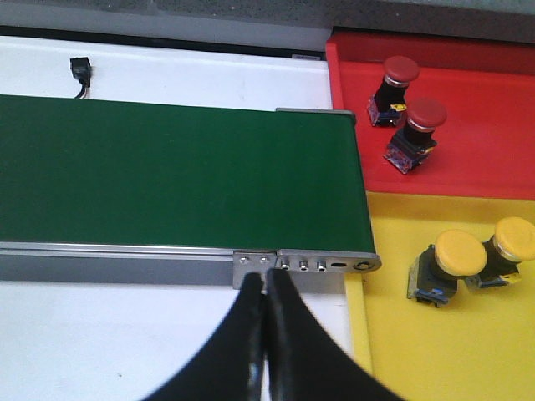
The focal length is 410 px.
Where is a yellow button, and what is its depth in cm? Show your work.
Location: (460, 254)
Endpoints: (435, 252), (485, 252)
Span in pixels = 485 - 435 = 50 px
Actual span ≈ 3.6 cm
Distance from the camera = focal length × actual span / span in pixels = 410 × 3.6 / 50 = 29.5 cm
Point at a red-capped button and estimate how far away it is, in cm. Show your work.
Location: (399, 67)
Endpoints: (384, 69), (419, 69)
Span in pixels = 419 - 384 = 35 px
Actual span ≈ 3.6 cm
Distance from the camera = focal length × actual span / span in pixels = 410 × 3.6 / 35 = 42.2 cm
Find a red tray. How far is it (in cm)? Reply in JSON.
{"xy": [481, 79], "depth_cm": 55.0}
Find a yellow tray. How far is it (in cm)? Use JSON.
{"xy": [469, 348], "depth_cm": 34.4}
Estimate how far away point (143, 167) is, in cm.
34.5
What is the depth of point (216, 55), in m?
0.547
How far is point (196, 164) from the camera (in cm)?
35.1
